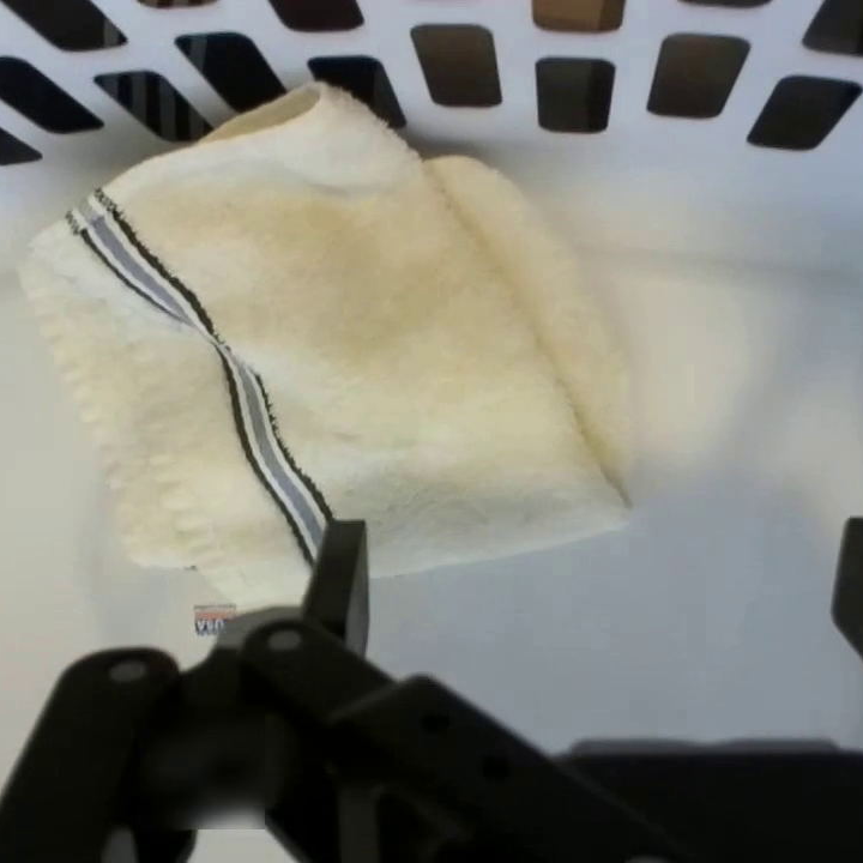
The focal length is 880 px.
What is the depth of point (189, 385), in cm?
30.3
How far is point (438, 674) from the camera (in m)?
0.332
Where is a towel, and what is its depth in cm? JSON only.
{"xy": [323, 321], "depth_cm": 27.8}
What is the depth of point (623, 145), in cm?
28.3
